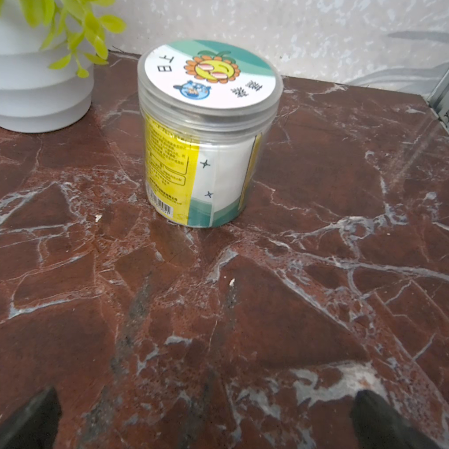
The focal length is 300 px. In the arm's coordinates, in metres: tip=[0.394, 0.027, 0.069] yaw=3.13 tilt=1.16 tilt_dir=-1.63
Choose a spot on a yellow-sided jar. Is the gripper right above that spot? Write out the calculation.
Yellow-sided jar: pixel (210, 90)
Where the gripper would land: (185, 435)
Gap right in the image ≈ 0.004 m
Gap up in the image ≈ 0.133 m
Image right, in the arm's axes = (cos(yaw), sin(yaw)) = (cos(3.13), sin(3.13)) = (-1.000, 0.012)
Image up, in the arm's axes = (-sin(yaw), cos(yaw)) = (-0.012, -1.000)
Move = gap right · image right + gap up · image up = 0.004 · (-1.000, 0.012) + 0.133 · (-0.012, -1.000) = (-0.006, -0.133) m
New position = tip + move = (0.394, 0.027) + (-0.006, -0.133) = (0.388, -0.106) m
Distance to move = √((-0.006)² + (-0.133)²) = 0.133 m
Lined up (within 0.02 m)? 0.133 ≥ 0.02, so no
